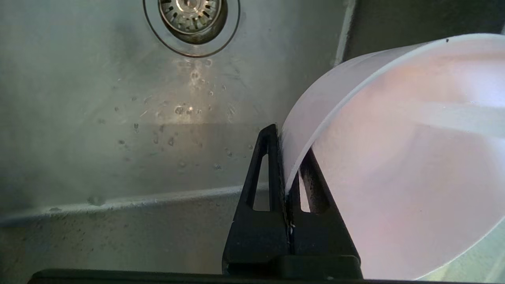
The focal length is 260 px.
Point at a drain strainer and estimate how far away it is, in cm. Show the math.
Pixel: (193, 24)
Opposite edges: (152, 28), (236, 28)
Span in pixels = 236 - 152 = 84 px
True span ≈ 10.5 cm
Distance from the camera = focal length · true span / span in pixels = 260 · 10.5 / 84 = 32.5 cm
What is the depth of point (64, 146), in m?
0.308
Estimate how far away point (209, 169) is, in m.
0.391
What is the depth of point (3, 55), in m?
0.258
